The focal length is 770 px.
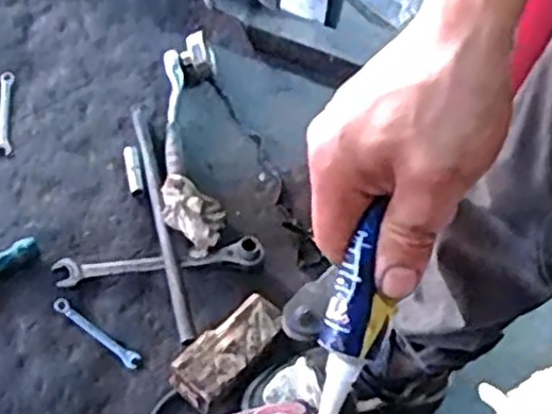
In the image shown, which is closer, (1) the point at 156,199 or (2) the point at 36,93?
(1) the point at 156,199

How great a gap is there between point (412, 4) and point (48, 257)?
30.66 inches

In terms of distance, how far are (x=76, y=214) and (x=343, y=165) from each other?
853 mm

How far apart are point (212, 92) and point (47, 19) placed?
322 mm

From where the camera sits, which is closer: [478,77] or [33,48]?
[478,77]

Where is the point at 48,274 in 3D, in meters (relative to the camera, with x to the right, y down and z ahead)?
(-0.313, 0.092, 1.039)

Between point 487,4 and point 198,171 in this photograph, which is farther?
point 198,171

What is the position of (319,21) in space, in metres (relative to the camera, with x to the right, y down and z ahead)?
(0.071, -0.307, 1.321)

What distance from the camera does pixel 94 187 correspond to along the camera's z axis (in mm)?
1143

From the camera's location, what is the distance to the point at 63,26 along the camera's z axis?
131.7 cm

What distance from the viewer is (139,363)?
990 mm

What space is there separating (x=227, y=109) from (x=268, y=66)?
5.64 inches

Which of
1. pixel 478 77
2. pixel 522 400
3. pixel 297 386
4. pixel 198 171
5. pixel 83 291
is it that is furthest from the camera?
pixel 198 171

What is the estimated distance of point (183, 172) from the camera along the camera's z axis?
114.7cm

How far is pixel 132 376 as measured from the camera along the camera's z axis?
3.188 feet

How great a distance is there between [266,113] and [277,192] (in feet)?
0.56

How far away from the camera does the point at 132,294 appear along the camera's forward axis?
104.0 cm

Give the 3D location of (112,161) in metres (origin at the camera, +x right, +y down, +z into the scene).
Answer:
(-0.252, -0.070, 1.178)

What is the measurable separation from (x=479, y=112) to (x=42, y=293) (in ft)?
2.72

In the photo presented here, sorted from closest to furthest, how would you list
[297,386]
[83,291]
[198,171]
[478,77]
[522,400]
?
[478,77], [522,400], [297,386], [83,291], [198,171]

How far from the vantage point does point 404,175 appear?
0.31m

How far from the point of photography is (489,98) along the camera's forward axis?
12.16 inches

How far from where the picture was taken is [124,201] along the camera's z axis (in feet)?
3.72
